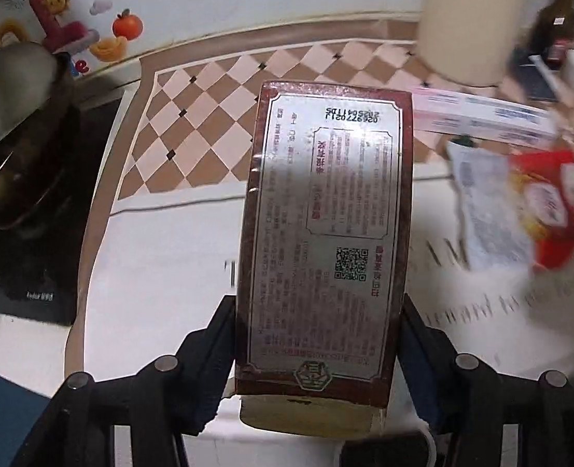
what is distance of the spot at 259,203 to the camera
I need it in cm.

11.2 cm

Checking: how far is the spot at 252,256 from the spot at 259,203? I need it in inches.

0.7 in

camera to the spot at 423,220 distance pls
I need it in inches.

11.6 in

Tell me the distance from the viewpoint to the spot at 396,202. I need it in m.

0.104 m

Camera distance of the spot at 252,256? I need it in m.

0.110 m

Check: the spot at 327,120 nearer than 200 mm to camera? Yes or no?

Yes

